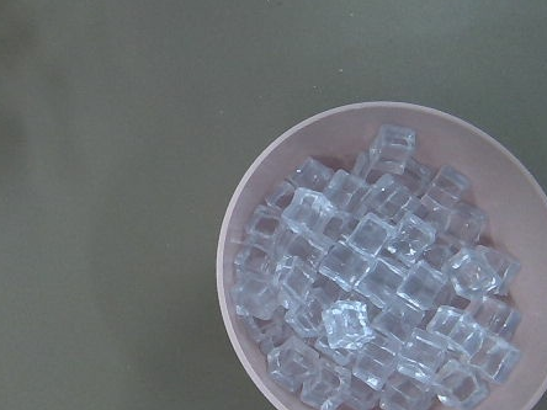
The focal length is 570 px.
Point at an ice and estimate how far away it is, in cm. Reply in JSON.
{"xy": [461, 388], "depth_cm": 33.3}
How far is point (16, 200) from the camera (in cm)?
40.9
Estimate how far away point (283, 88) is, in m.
0.44
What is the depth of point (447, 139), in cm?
35.4
